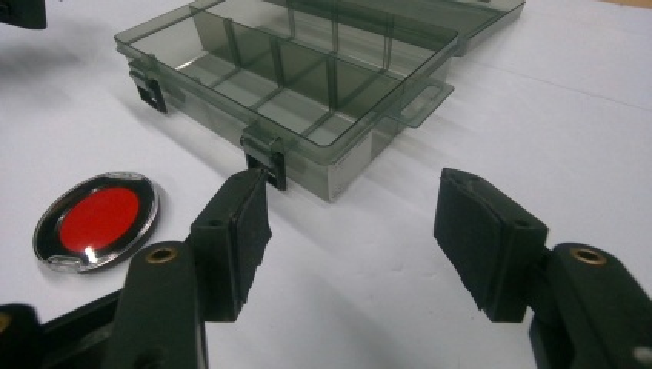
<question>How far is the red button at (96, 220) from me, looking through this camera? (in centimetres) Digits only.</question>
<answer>17</answer>
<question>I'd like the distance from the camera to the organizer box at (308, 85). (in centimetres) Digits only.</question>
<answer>23</answer>
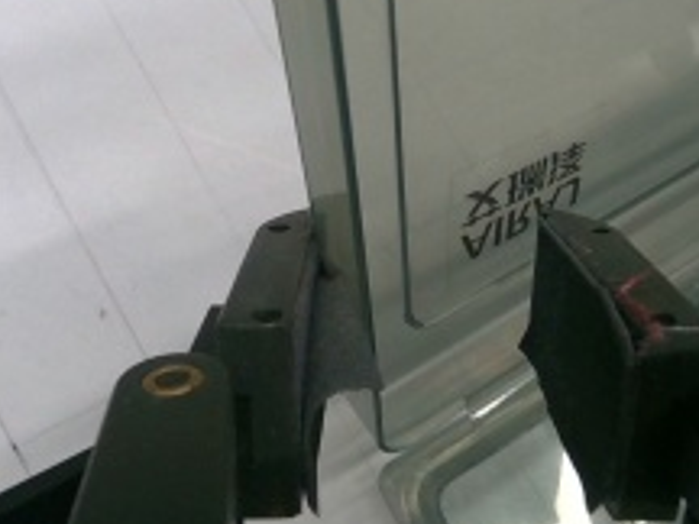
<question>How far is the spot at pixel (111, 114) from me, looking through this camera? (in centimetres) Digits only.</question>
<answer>16</answer>
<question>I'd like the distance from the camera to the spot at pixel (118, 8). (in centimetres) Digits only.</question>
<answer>17</answer>
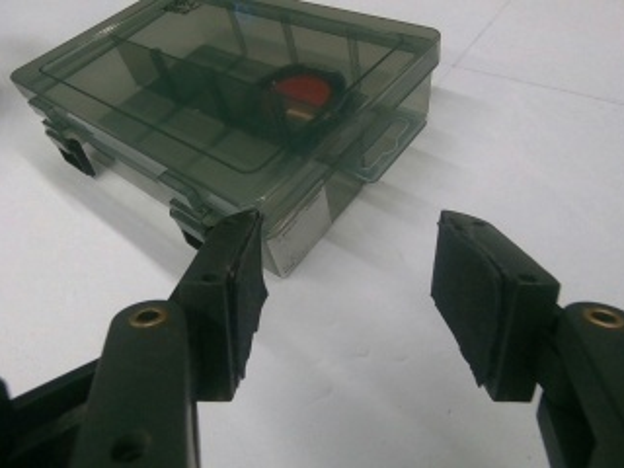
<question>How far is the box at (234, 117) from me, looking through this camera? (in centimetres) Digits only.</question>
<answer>24</answer>
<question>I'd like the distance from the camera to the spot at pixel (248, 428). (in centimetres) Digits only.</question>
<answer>15</answer>
